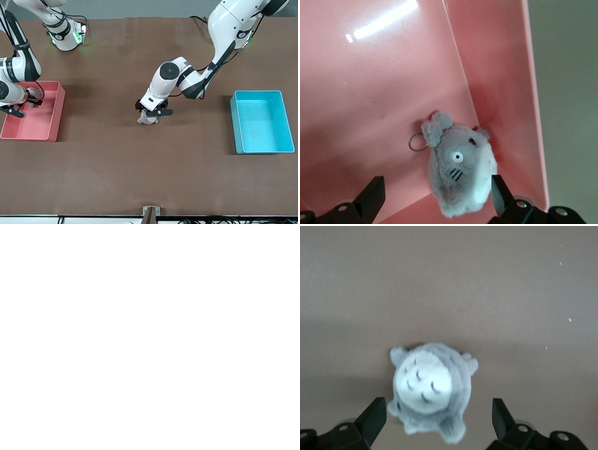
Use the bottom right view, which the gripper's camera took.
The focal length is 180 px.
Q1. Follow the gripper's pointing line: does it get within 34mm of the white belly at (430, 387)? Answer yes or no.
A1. Yes

